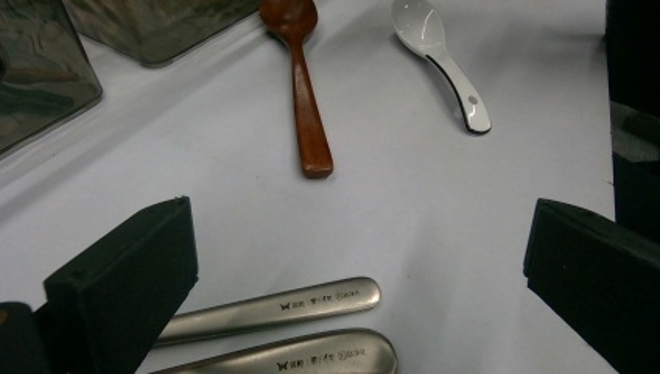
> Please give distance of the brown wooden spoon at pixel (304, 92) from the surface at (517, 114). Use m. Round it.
0.14 m.
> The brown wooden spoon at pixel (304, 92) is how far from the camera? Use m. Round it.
0.19 m.
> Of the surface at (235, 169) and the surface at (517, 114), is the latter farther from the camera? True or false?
True.
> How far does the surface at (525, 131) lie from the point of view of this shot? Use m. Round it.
0.21 m.
